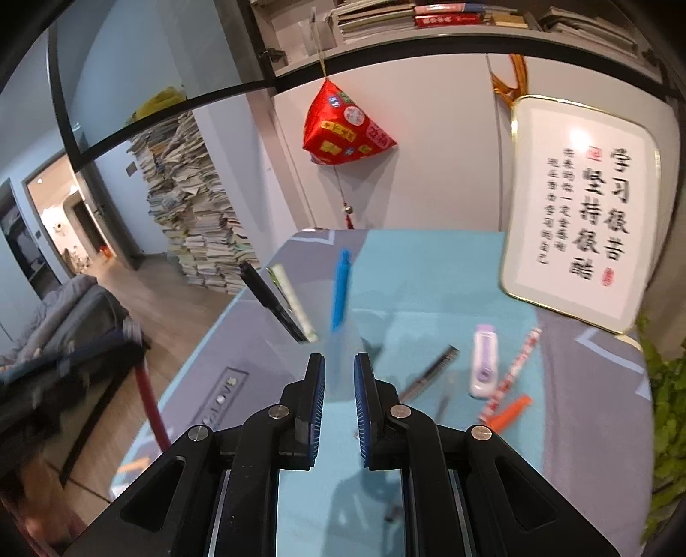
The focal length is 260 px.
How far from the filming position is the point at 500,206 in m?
0.50

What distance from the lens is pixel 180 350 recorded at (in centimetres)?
117.1

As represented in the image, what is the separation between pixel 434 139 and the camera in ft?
1.54

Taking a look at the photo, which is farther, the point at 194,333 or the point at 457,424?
the point at 194,333

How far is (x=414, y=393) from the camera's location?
8.74 inches

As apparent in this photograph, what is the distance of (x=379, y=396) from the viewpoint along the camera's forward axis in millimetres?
89

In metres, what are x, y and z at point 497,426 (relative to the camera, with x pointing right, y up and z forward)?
(0.127, -0.108, 0.167)

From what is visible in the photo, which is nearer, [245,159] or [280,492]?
[280,492]

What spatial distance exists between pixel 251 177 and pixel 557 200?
70.9cm

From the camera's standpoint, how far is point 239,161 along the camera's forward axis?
640 millimetres

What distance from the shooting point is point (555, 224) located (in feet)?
0.68

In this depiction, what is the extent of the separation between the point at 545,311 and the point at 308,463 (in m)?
0.30

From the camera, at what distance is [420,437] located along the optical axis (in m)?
0.07

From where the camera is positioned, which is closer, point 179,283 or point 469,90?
point 469,90

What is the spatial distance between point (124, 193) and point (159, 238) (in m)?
0.70

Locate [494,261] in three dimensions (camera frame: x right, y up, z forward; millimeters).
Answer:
(212, 43, 318)

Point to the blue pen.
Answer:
(340, 296)

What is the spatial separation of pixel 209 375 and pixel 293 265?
0.23 metres
